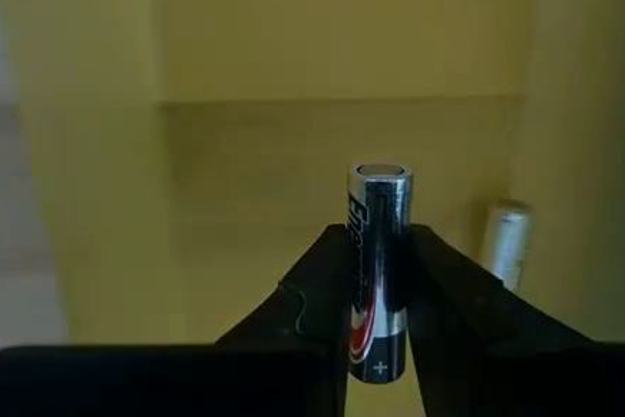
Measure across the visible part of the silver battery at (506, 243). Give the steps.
Actual size ~ 1.4 cm
Opposite edges: (485, 240), (525, 247)
Size in pixels = sqrt((525 - 485)**2 + (247 - 240)**2) = 41 px
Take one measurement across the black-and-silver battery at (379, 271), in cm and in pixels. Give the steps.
Actual size ~ 4.7 cm
Opposite edges: (379, 164), (379, 383)
Size in pixels = 383 - 164 = 219 px
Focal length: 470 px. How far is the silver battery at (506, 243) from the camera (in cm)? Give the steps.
Depth = focal length * actual size / size in pixels = 470 * 1.4 / 41 = 16.0 cm
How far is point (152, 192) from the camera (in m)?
0.125
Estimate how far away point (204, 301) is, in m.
0.139
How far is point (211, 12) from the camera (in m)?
0.114
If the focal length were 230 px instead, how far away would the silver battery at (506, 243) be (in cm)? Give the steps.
Depth = focal length * actual size / size in pixels = 230 * 1.4 / 41 = 7.9 cm
